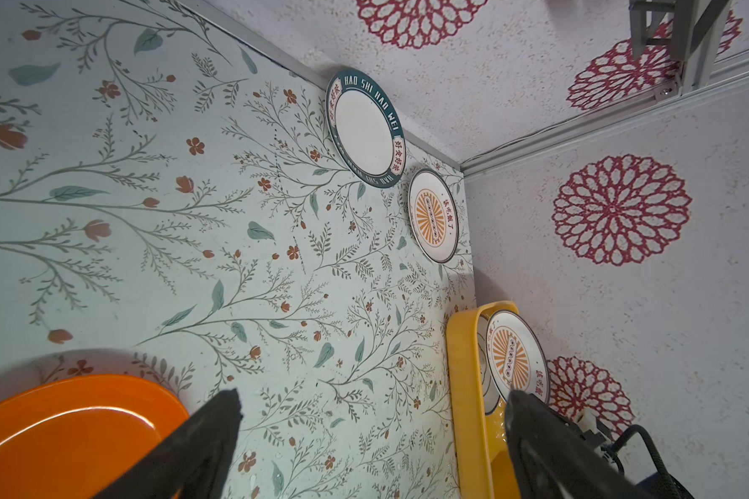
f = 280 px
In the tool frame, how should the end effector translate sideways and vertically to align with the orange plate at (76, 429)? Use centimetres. Left: 20.0 centimetres, down: 10.6 centimetres.
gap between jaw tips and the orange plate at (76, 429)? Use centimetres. Roughly 23.4 centimetres.
